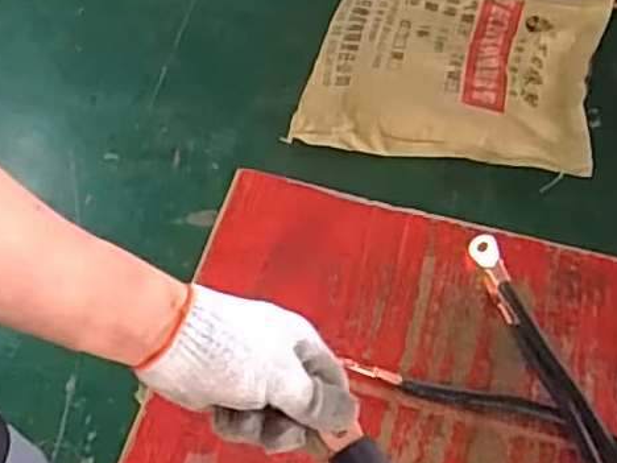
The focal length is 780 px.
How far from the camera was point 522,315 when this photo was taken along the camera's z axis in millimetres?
706

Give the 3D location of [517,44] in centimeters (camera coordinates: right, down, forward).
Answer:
(43.8, -39.2, 161.7)

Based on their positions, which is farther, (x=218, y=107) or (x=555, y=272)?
(x=218, y=107)

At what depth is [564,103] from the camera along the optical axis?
1562 millimetres

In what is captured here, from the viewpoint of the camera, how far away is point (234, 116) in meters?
1.746

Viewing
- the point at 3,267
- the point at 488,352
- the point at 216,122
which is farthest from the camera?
the point at 216,122

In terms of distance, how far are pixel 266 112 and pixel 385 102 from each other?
27.9cm

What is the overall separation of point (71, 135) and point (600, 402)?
1.349m

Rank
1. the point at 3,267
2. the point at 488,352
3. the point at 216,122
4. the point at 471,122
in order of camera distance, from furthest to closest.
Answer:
the point at 216,122 → the point at 471,122 → the point at 488,352 → the point at 3,267

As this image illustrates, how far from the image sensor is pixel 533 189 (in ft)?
5.232

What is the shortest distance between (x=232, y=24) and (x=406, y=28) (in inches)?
17.78

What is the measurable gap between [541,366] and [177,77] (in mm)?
1300

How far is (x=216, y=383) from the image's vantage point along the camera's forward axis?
466 mm

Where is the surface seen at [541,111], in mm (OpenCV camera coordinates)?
(468, -242, 1557)

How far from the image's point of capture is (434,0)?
5.557ft

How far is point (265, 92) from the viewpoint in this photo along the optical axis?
5.785ft

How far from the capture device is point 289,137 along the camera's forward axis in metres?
1.671

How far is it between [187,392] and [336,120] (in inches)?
47.81

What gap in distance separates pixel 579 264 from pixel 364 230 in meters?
0.207

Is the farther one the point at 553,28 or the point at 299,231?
the point at 553,28

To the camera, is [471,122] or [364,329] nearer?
[364,329]

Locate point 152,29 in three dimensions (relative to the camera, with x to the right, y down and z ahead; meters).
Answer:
(-0.383, -0.496, 1.916)

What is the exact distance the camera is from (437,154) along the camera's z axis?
162.0 centimetres
